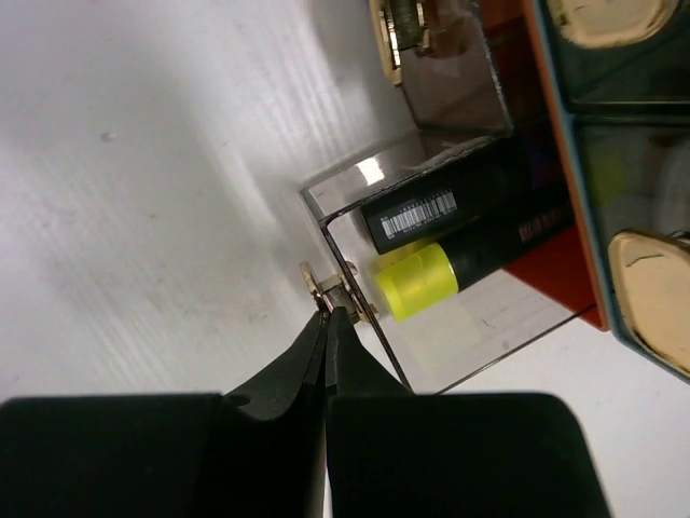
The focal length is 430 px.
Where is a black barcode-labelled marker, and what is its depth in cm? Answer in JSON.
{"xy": [427, 210], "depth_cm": 17.6}
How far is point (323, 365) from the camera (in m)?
0.094
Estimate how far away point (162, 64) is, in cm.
15.3
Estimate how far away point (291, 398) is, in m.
0.072
